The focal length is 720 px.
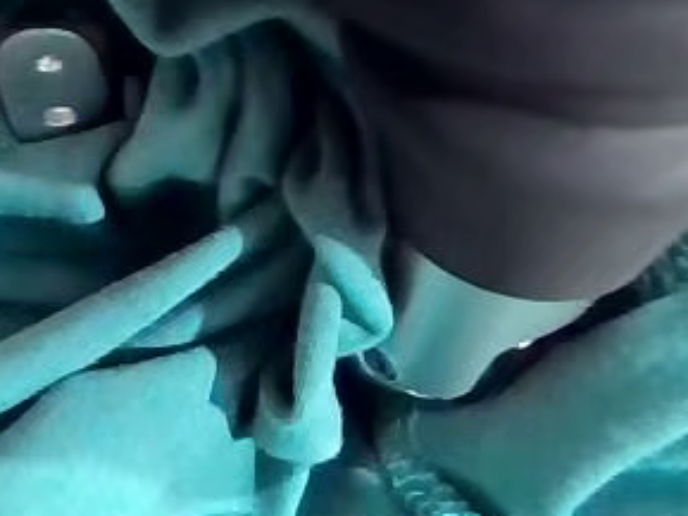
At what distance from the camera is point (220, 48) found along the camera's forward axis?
7.8 cm

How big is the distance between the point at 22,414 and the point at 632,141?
0.223 feet

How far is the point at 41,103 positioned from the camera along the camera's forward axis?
7.9 centimetres

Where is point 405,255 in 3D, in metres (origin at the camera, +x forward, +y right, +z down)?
(0.075, 0.006, 0.000)

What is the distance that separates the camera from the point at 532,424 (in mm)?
94

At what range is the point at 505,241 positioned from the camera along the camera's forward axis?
0.07 meters

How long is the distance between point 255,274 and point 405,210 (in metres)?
0.02

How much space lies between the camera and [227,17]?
0.07m

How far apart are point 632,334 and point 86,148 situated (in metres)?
0.07

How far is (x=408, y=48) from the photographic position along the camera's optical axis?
56mm

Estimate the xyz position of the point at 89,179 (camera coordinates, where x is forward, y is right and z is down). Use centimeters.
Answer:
(8.1, -3.0, -0.9)

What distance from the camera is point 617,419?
89mm

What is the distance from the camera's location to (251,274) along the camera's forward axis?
0.09 m

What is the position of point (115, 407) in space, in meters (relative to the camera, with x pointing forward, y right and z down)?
(0.083, -0.027, 0.017)

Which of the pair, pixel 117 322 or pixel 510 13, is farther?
pixel 117 322

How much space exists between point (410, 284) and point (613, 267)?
0.061 feet

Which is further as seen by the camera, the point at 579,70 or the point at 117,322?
the point at 117,322

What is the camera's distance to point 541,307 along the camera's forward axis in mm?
76
